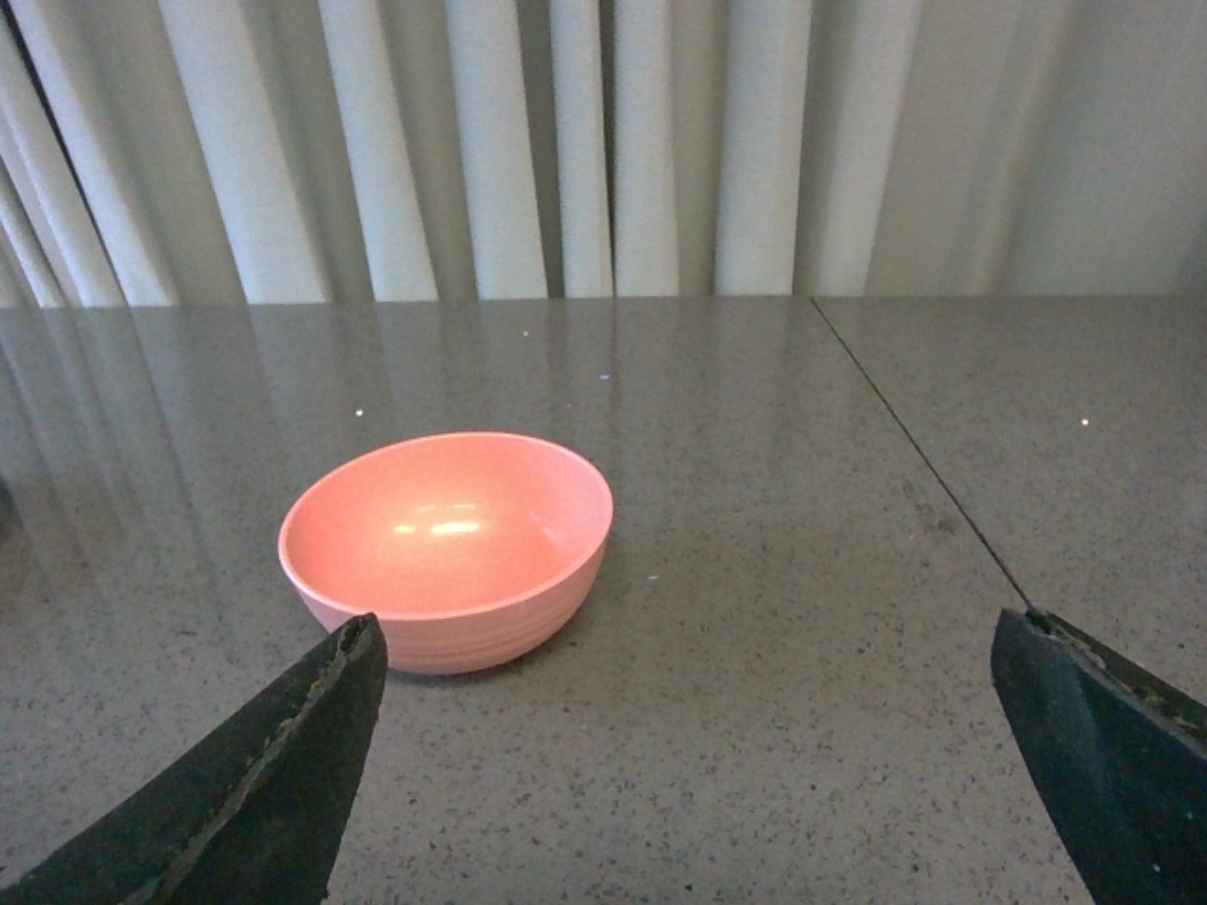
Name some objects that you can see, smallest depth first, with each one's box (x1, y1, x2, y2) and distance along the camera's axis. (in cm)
pink bowl: [279, 432, 613, 673], 37.1 cm
white vertical blind: [0, 0, 1207, 307], 66.8 cm

